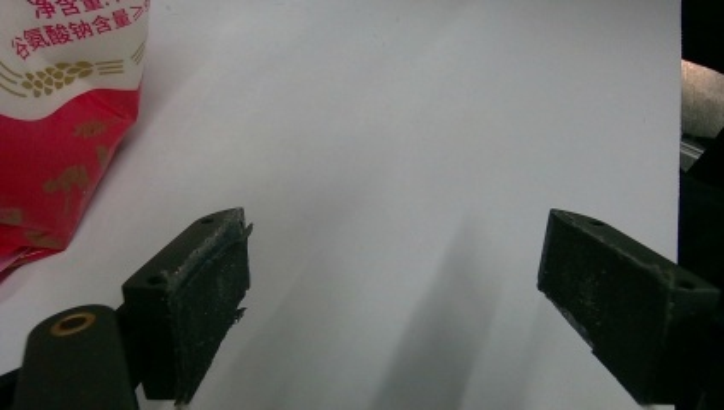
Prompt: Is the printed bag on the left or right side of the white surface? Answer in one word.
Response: Left

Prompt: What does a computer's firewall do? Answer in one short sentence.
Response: It filters network traffic to block unwanted connections.

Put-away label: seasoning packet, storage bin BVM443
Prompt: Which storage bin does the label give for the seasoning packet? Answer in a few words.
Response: Bin BVM443

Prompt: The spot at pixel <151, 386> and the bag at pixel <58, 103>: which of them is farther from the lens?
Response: The bag at pixel <58, 103>

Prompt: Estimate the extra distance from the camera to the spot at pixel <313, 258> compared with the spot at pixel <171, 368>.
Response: 6.8 centimetres

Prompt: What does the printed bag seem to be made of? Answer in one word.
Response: Plastic

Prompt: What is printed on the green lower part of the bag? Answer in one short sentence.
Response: The lower part of the bag is red, not green, and it has gold-brown designs printed on it.

